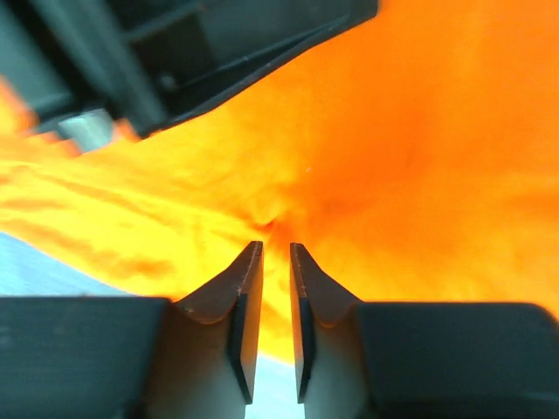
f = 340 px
* **lens-to-point at x=519, y=83 distance (inches):** 4.2
* **camera range to the point at x=213, y=74 (inches):** 3.8
* **depth at the point at x=196, y=209 (inches):** 7.9
* **the point at x=158, y=212 distance from the point at x=213, y=74 (inches):** 5.6
* **the point at x=284, y=126 camera distance (inches):** 6.1
* **the point at x=158, y=212 depth beyond the point at x=410, y=283 (inches):** 2.6
